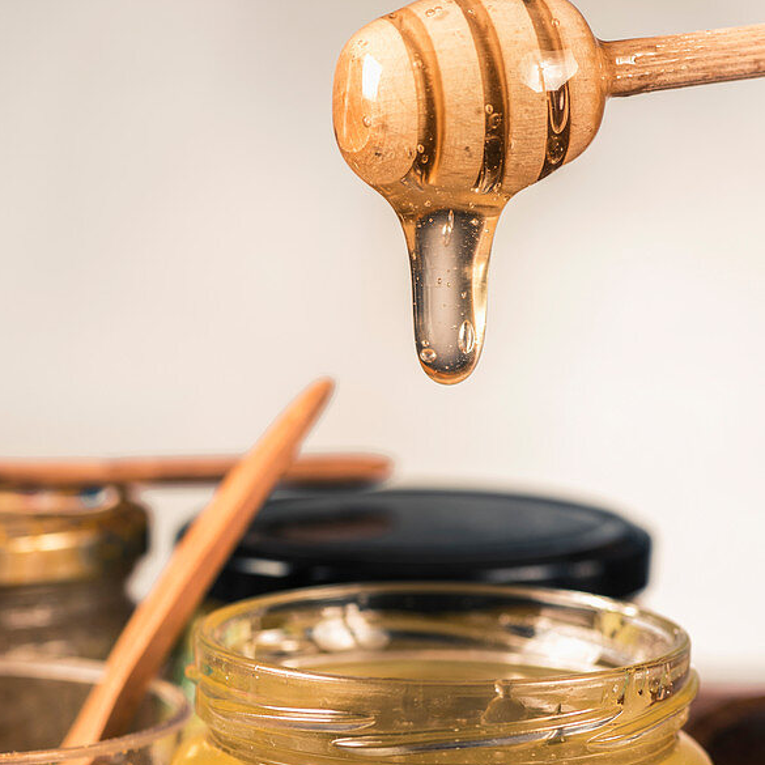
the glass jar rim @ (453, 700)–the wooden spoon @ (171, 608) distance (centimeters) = 9.0
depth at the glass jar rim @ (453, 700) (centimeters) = 39.6
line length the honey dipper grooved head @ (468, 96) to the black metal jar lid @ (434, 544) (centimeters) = 17.3
